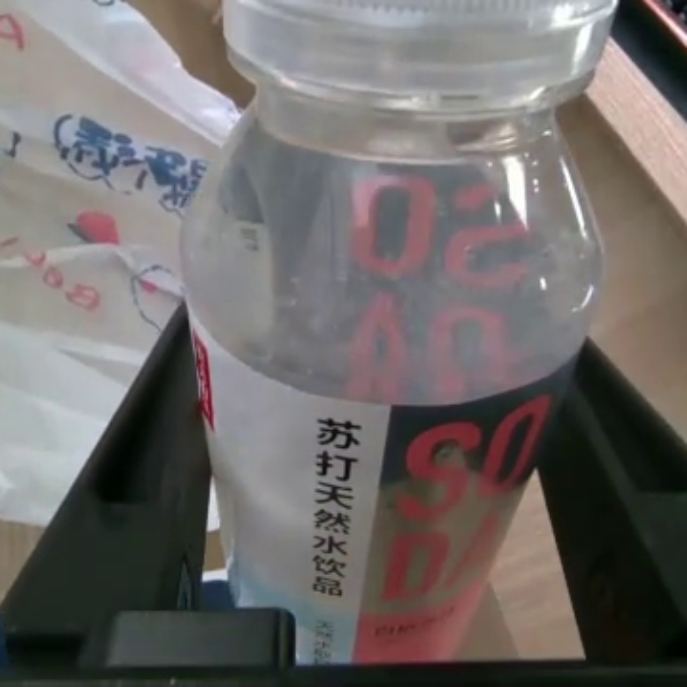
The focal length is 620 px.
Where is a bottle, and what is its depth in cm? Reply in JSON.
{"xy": [395, 287], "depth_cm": 7.3}
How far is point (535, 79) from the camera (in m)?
0.066
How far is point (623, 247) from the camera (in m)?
0.352
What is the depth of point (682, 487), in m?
0.081
